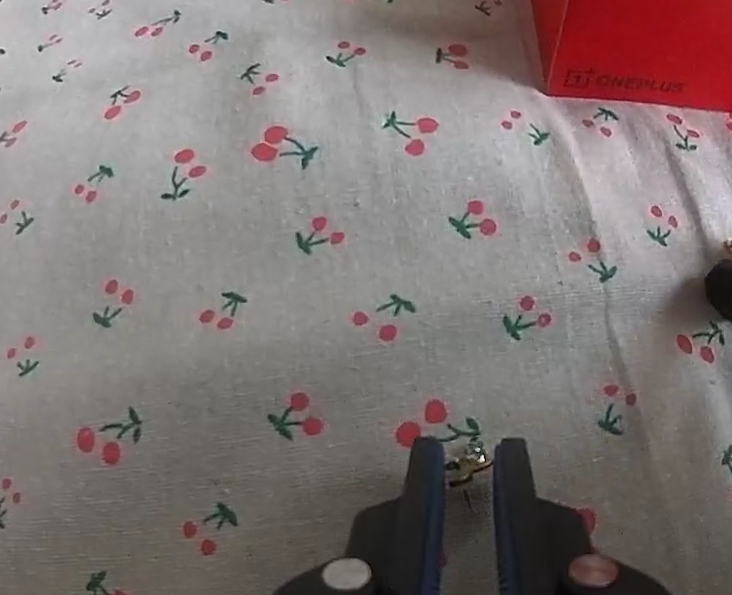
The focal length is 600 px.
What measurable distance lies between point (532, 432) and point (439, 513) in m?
0.046

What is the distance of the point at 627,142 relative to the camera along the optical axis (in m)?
0.166

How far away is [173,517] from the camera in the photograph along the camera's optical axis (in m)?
0.128

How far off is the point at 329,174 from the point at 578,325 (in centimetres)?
7.7

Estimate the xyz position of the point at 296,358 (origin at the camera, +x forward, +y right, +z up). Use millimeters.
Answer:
(141, -17, -14)

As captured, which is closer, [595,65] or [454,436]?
[454,436]

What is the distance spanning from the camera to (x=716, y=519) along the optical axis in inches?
4.51

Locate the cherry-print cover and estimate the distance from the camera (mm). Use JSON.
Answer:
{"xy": [199, 182], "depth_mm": 163}

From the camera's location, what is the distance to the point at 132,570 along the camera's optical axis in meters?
0.123

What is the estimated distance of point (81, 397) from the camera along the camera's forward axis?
0.141 metres

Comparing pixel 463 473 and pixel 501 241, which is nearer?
pixel 463 473

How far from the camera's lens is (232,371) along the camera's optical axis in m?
0.141

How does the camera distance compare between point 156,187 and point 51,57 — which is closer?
point 156,187

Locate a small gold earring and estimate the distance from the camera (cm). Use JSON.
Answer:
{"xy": [465, 469], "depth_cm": 12.8}

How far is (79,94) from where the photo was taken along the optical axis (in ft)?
0.612

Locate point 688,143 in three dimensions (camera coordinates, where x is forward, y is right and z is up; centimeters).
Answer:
(16.6, 10.0, 5.0)

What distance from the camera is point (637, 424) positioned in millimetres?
128

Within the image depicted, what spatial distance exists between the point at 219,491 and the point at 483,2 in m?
0.179

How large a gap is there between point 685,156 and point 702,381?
7.5 cm
